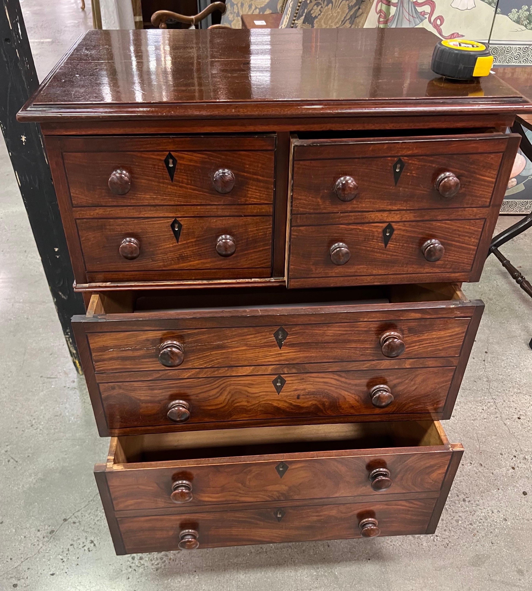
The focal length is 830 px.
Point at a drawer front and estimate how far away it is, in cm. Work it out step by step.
Position in the image: (268, 346)
Edges: (91, 349), (463, 334)
Apparent size = sqrt((463 - 91)^2 + (349 - 334)^2) = 372 px
True size ≈ 53.9 cm
Depth = focal length * true size / apparent size = 830 * 53.9 / 372 = 120.3 cm
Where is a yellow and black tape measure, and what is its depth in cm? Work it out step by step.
Position in the image: (461, 59)
Edges: (432, 58), (492, 61)
Apparent size = sqrt((492 - 432)^2 + (61 - 58)^2) = 60 px
True size ≈ 8.1 cm
Depth = focal length * true size / apparent size = 830 * 8.1 / 60 = 112.0 cm
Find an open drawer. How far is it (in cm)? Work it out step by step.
Position in the image: (274, 355)
Edges: (84, 364), (471, 343)
Apparent size = sqrt((471 - 84)^2 + (364 - 343)^2) = 388 px
True size ≈ 57.3 cm
Depth = focal length * true size / apparent size = 830 * 57.3 / 388 = 122.6 cm
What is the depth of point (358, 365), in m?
1.241
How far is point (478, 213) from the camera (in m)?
1.132
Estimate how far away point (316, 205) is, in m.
1.102
